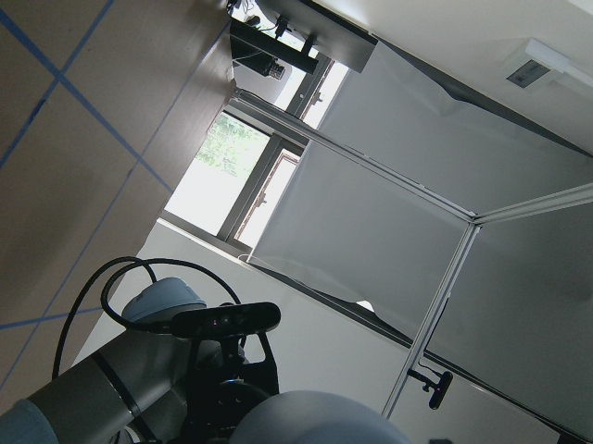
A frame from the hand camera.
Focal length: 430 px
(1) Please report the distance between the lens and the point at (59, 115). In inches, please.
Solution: Somewhere near 24 in.
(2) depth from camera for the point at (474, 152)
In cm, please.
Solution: About 285 cm.
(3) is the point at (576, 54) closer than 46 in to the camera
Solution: no
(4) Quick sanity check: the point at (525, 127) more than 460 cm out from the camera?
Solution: no
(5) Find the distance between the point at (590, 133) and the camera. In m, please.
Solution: Close to 2.70 m.
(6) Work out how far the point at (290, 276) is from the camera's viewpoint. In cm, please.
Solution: It's 265 cm away.
